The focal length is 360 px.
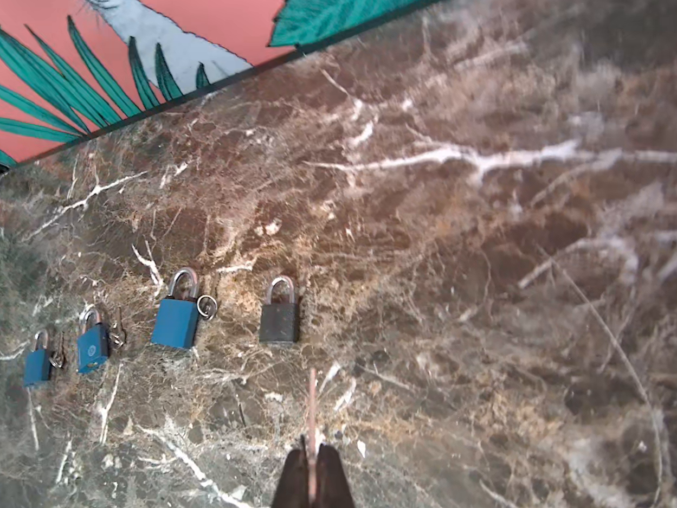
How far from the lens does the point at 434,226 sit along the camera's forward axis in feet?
0.848

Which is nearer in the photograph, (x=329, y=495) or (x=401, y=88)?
(x=329, y=495)

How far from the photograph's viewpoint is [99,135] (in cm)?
51.2

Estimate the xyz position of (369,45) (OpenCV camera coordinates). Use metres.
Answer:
(0.027, -0.174, 0.331)

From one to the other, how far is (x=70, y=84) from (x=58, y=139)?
0.157 meters

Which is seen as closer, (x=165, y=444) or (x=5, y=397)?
(x=165, y=444)

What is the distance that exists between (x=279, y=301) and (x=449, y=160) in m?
0.162

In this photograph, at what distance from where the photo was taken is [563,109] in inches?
9.68

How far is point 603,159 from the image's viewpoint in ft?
0.749

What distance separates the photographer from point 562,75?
0.827 ft

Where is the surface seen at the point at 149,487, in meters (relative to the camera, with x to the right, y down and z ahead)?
(-0.161, 0.186, 0.295)

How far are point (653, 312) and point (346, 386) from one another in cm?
17.3

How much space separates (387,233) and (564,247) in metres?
0.107

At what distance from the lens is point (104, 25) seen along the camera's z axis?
0.388 metres

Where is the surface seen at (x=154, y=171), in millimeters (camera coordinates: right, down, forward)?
(-222, -92, 421)

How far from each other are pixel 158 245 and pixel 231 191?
10.4 centimetres

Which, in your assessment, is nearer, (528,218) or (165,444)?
(528,218)

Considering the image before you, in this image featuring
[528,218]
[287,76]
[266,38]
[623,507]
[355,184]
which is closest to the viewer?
[623,507]

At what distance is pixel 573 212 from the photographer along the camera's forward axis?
0.227 m

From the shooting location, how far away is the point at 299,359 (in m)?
0.272

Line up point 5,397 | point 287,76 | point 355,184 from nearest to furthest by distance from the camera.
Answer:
point 355,184 → point 287,76 → point 5,397

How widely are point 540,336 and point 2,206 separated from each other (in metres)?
0.802

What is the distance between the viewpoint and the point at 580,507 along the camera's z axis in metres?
0.187
